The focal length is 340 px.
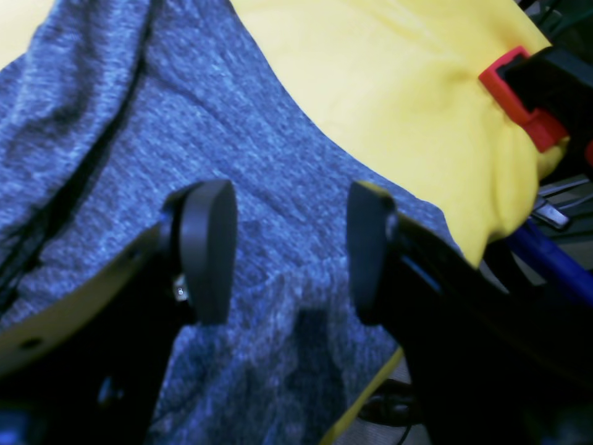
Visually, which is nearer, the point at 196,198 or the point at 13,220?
the point at 196,198

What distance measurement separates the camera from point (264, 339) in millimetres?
140

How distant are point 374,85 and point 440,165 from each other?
5.4 centimetres

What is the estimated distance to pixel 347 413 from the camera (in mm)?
149

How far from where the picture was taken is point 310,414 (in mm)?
144

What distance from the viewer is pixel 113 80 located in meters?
0.148

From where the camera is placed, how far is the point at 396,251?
0.082 m

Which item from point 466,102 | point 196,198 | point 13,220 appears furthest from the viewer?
point 466,102

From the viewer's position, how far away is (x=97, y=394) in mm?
63

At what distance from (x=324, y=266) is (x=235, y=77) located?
98mm

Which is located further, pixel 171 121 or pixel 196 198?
pixel 171 121

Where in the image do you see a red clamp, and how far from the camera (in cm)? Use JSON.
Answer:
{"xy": [530, 117], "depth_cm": 17.4}

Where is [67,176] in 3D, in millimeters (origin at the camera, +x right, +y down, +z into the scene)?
(-92, -19, 140)

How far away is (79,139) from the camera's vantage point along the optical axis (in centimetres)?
14.2

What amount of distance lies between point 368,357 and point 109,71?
0.169 meters

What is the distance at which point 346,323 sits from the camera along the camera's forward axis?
149mm

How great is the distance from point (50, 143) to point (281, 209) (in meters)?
0.096

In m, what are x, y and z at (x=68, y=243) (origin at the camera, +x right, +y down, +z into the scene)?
(-0.094, 0.009, 0.143)
